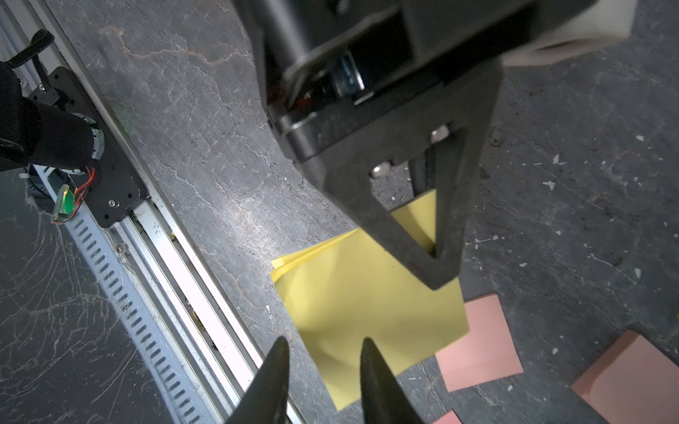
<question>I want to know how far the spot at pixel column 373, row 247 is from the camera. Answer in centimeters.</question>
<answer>Maybe 10.1cm.</answer>
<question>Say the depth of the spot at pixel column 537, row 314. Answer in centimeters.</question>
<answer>Looks like 24.4cm.</answer>
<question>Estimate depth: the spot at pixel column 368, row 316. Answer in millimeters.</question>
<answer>I'd estimate 106mm.</answer>
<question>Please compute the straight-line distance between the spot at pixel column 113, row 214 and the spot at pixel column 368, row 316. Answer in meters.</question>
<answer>Approximately 0.339m.</answer>
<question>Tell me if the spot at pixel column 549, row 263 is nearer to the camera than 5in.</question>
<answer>no</answer>
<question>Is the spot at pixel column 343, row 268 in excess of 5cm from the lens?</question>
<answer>yes</answer>
